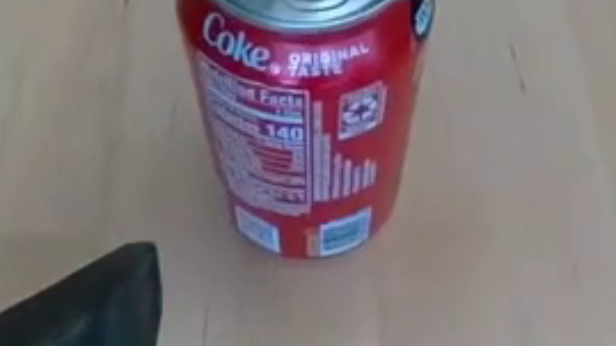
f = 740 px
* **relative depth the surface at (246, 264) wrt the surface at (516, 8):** -5.8 cm
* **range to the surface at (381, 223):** 25.7 cm
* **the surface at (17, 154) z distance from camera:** 29.1 cm
